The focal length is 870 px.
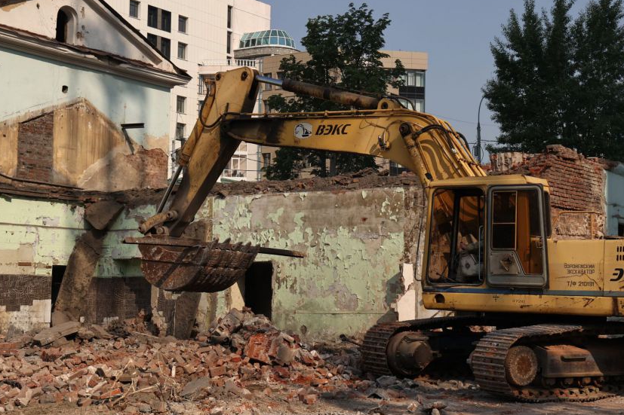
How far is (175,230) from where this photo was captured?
40.0 feet

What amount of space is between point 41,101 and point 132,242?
10424 mm

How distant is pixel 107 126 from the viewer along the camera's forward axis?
21600 millimetres

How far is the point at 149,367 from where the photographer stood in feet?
41.3

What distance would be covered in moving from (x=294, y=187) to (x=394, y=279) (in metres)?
2.95

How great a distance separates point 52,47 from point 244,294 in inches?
288

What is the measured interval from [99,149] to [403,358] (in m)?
11.7

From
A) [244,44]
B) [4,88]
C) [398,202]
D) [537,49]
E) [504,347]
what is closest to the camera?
[504,347]

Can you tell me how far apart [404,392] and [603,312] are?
9.06 ft

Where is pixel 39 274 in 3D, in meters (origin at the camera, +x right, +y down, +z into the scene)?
(-6.07, 1.50, 19.35)

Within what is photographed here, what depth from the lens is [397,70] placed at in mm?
28412

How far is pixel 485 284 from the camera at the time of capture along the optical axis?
443 inches

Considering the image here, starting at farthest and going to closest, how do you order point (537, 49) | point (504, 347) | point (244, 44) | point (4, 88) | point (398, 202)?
1. point (244, 44)
2. point (537, 49)
3. point (4, 88)
4. point (398, 202)
5. point (504, 347)

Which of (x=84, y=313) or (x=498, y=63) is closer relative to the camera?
(x=84, y=313)

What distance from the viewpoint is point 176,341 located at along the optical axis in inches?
614

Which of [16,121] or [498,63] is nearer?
[16,121]

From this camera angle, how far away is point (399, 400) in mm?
11045

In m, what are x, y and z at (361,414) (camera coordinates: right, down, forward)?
(0.58, 2.41, 10.03)

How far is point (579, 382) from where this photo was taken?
1129 centimetres

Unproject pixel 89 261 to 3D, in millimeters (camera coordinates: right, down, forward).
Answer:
(-5142, 1256, 20063)

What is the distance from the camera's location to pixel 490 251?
36.8 feet

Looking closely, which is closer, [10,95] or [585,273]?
[585,273]

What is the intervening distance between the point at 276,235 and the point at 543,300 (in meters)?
7.44
